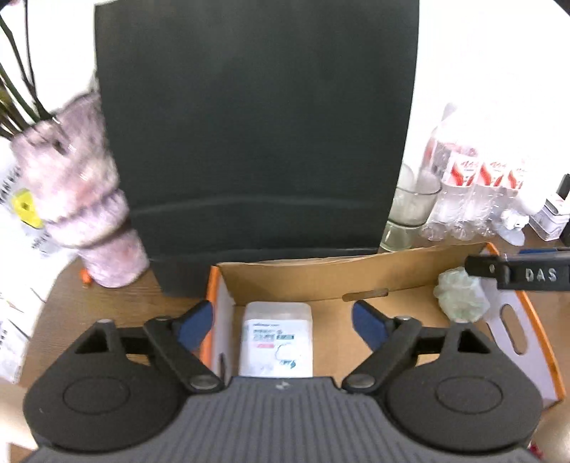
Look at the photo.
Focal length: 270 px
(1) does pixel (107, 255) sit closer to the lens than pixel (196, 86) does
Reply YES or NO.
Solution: NO
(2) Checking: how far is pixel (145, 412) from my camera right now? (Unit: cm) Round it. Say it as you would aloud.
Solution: four centimetres
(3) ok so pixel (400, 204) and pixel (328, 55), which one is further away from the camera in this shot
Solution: pixel (400, 204)
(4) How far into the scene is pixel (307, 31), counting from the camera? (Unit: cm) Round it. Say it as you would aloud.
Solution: fourteen centimetres
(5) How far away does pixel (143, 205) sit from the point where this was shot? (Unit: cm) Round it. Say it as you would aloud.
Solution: twenty-two centimetres
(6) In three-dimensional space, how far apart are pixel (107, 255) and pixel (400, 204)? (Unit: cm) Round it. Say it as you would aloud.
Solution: thirty-six centimetres
